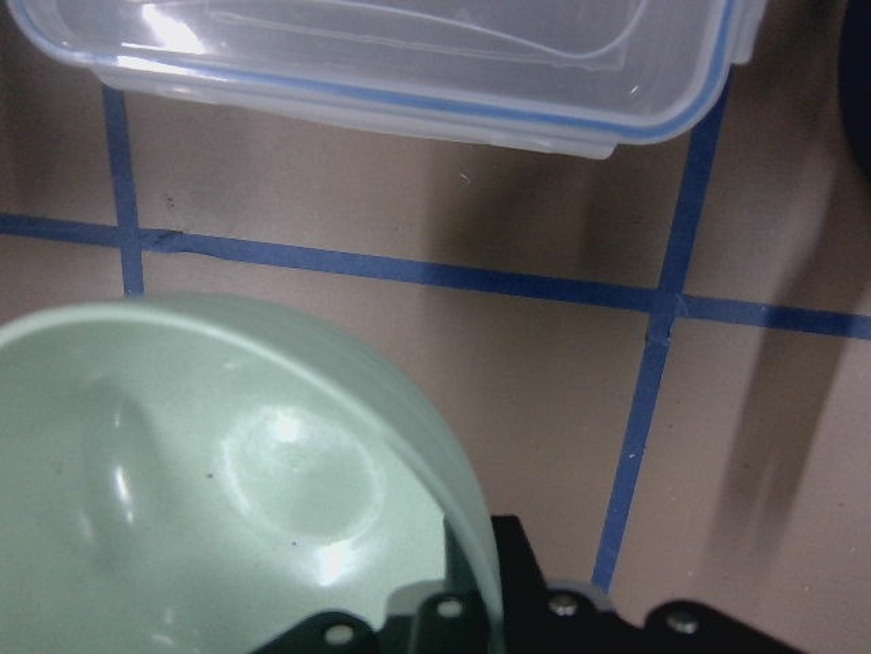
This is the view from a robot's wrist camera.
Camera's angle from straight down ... 22°
